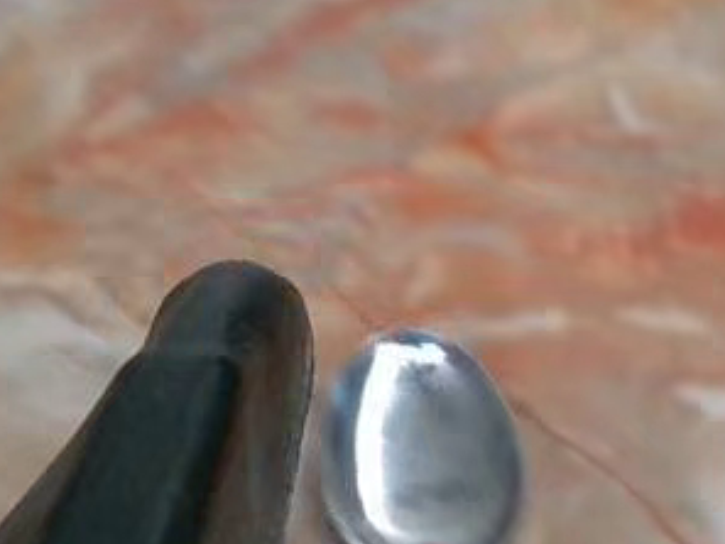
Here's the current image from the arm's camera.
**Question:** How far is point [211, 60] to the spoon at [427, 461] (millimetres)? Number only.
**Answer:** 208

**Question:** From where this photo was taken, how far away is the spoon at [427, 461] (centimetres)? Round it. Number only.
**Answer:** 19

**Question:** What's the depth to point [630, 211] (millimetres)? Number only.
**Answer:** 261

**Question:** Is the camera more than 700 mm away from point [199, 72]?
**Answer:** no

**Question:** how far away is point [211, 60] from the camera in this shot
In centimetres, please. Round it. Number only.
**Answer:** 35

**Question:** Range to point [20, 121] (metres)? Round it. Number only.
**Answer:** 0.33

